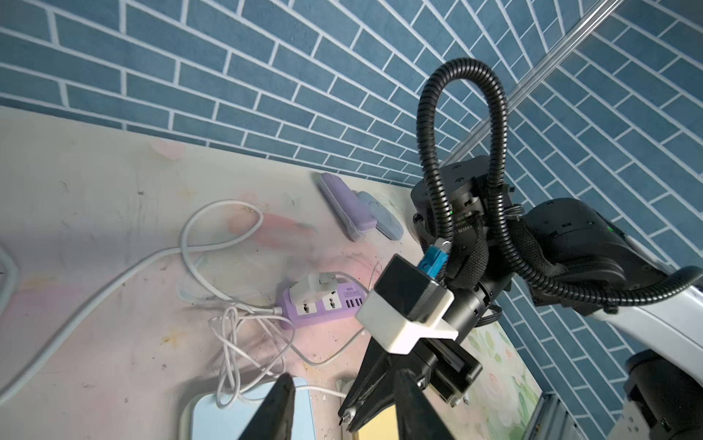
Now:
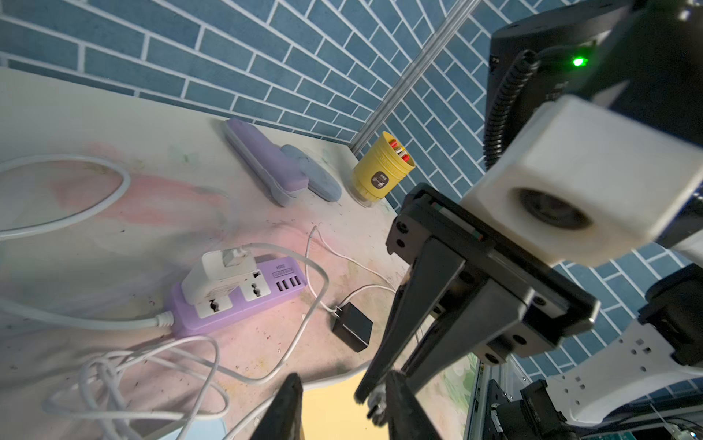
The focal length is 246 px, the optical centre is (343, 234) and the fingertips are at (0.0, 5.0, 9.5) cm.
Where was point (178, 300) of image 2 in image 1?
[287, 300]
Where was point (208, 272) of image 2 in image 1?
[310, 285]
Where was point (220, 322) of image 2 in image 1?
[308, 321]
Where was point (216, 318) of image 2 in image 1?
[306, 317]
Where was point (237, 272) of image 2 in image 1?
[326, 288]
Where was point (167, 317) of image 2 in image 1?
[278, 310]
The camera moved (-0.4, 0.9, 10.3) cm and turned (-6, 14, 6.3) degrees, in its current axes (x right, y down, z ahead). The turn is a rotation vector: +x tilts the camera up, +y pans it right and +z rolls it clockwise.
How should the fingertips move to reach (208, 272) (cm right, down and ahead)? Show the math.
In image 1: (310, 285)
Lens distortion: small
Corrected for the turn = (310, 285) rotated by (6, -14, -6.3) degrees = (251, 268)
Shift in x = 251 - 208 = 43 px
Pixels from centre = 251 - 343 = -92 px
Depth = (focal length * move right - pixels from centre * move ahead) / shift = (246 * (-0.4) - (-92) * 10.3) / 43 = (-98.4 - (-947.6)) / 43 = 849.2 / 43 = 19.7 cm
Right of the camera: about -10.8 cm
Down from the camera: about 2.8 cm
Offset = (right, down, depth) - fingertips = (-10.8, 2.8, 19.7) - (0.0, 5.0, 9.5) = (-10.8, -2.2, 10.2) cm
Would closing now pinch that exact spot? no
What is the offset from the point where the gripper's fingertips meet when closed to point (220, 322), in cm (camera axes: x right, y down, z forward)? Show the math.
In image 1: (308, 321)
Lens distortion: small
Corrected for the turn = (308, 321) rotated by (6, -14, -6.3) degrees = (254, 304)
Shift in x = 254 - 220 = 34 px
Pixels from centre = 254 - 343 = -89 px
Depth = (focal length * move right - pixels from centre * move ahead) / shift = (246 * (-0.4) - (-89) * 10.3) / 34 = (-98.4 - (-916.7)) / 34 = 818.3 / 34 = 24.1 cm
Right of the camera: about -12.0 cm
Down from the camera: about 8.0 cm
Offset = (right, down, depth) - fingertips = (-12.0, 8.0, 24.1) - (0.0, 5.0, 9.5) = (-12.0, 3.0, 14.6) cm
Would closing now pinch that exact spot? no
